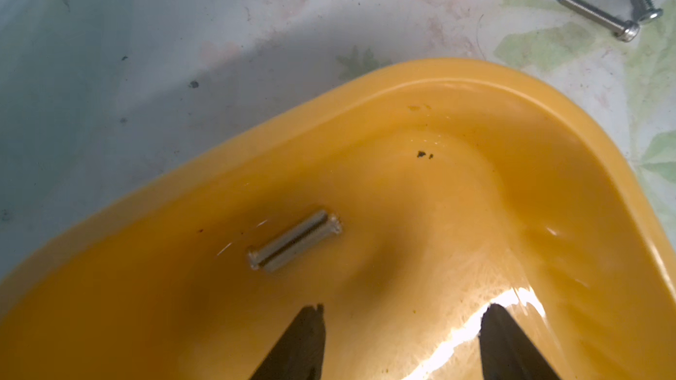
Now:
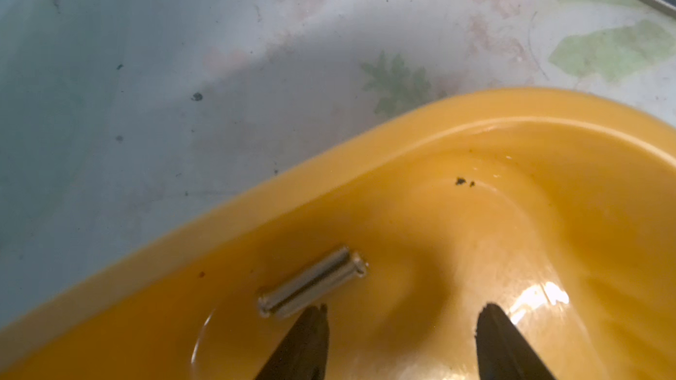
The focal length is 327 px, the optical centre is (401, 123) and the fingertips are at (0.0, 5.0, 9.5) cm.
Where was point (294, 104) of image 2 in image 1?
[279, 90]
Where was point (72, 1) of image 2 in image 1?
[81, 0]
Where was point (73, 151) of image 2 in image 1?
[80, 132]
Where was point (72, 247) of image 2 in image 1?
[78, 216]
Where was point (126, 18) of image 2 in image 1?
[131, 16]
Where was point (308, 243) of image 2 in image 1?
[290, 203]
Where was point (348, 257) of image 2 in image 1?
[326, 218]
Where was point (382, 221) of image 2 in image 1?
[356, 188]
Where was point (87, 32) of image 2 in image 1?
[95, 28]
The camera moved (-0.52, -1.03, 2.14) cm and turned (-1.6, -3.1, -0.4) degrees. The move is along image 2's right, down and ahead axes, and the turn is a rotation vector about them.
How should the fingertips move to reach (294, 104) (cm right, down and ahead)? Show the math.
Same point in image 1: (279, 90)
Lens distortion: small
Without the rotation = (279, 90) rotated by (1.6, 3.1, 0.4) degrees = (299, 81)
Parallax in y = 81 − 104 = -23 px
Pixels from centre = 81 − 123 = -42 px
Depth = (focal length × move down − pixels from centre × move ahead) ÷ parallax = (327 × (-1.03) − (-42) × 2.14) ÷ (-23) = (-336.81 − (-89.88)) ÷ (-23) = -246.93 ÷ (-23) = 10.7 cm
Right of the camera = (x − centre x) × depth ÷ focal length = (294 − 401) × 10.7 ÷ 327 = -3.5 cm
Down from the camera = (y − centre y) × depth ÷ focal length = (104 − 123) × 10.7 ÷ 327 = -0.6 cm
From the fingertips = (right, down, depth) − fingertips = (-3.5, -0.6, 10.7) − (0.0, 5.0, 9.5) = (-3.5, -5.6, 1.2) cm
Between the fingers? no
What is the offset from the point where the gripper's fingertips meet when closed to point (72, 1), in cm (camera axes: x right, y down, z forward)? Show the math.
Same point in image 1: (81, 0)
Lens distortion: small
Without the rotation = (81, 0) rotated by (1.6, 3.1, 0.4) degrees = (112, -6)
Parallax in x = 112 − 72 = 40 px
Pixels from centre = 112 − 401 = -289 px
Depth = (focal length × move right − pixels from centre × move ahead) ÷ parallax = (327 × (-0.52) − (-289) × 2.14) ÷ 40 = (-170.04 − (-618.46)) ÷ 40 = 448.42 ÷ 40 = 11.2 cm
Right of the camera ≈ -11.3 cm
Down from the camera ≈ -4.0 cm
From the fingertips = (right, down, depth) − fingertips = (-11.3, -4.0, 11.2) − (0.0, 5.0, 9.5) = (-11.3, -9.0, 1.7) cm
Between the fingers? no
